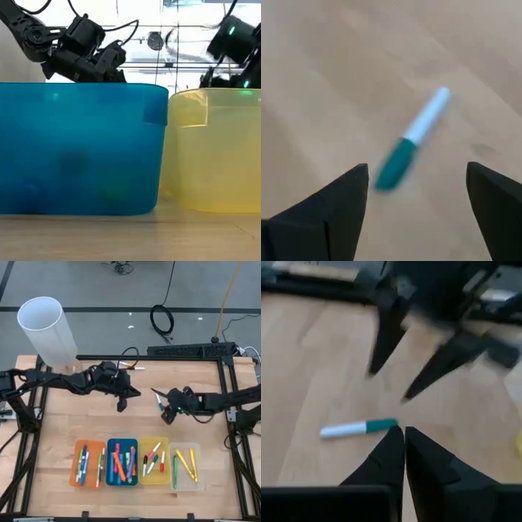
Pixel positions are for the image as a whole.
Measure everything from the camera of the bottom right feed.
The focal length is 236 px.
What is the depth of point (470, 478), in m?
0.060
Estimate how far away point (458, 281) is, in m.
0.187
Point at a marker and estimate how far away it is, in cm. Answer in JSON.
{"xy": [360, 429], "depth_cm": 27.1}
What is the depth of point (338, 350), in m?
0.372
